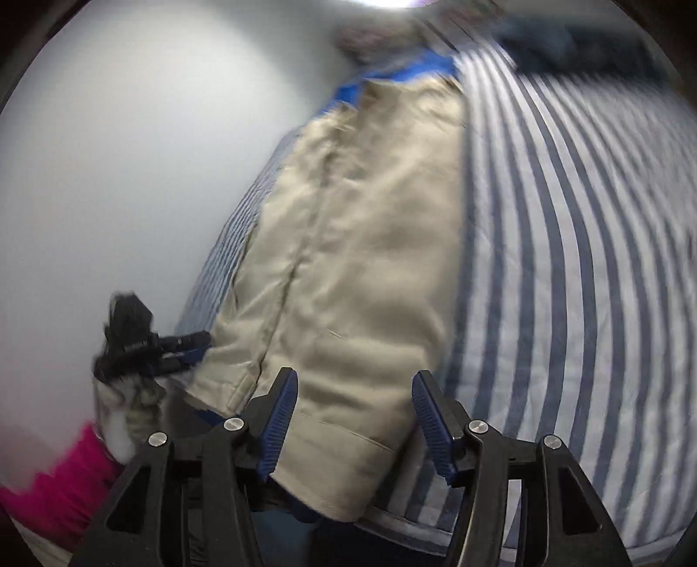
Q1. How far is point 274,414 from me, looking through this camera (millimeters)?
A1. 85 mm

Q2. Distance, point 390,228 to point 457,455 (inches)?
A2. 7.2 in

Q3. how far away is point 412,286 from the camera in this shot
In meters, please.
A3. 0.175 m

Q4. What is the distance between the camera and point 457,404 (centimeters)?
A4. 8.7 cm

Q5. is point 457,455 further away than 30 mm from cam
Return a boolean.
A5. true

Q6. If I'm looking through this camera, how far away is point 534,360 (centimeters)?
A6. 12.5 cm

